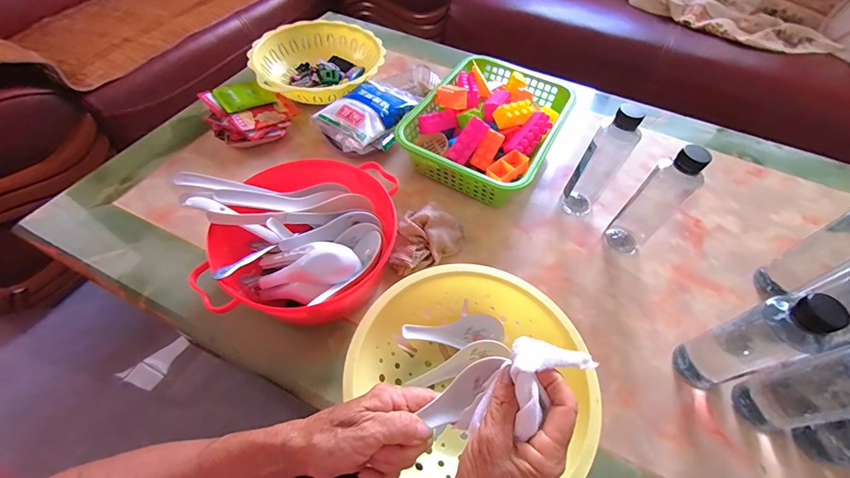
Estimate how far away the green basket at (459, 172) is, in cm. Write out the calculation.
Edge pixels: (405, 115), (533, 179)
True size: about 24.5 cm
Apparent size = sqrt((533 - 405)^2 + (179 - 115)^2) = 143 px
Focal length: about 360 px
Distance from the camera = focal length * true size / apparent size = 360 * 24.5 / 143 = 61.7 cm
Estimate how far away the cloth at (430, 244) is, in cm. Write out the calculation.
Edge pixels: (388, 261), (463, 228)
True size: about 11.6 cm
Apparent size = sqrt((463 - 388)^2 + (261 - 228)^2) = 82 px
Distance from the camera = focal length * true size / apparent size = 360 * 11.6 / 82 = 50.9 cm
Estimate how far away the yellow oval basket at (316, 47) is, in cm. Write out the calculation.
Edge pixels: (247, 61), (384, 60)
True size: about 27.2 cm
Apparent size = sqrt((384 - 247)^2 + (61 - 60)^2) = 137 px
Distance from the camera = focal length * true size / apparent size = 360 * 27.2 / 137 = 71.5 cm
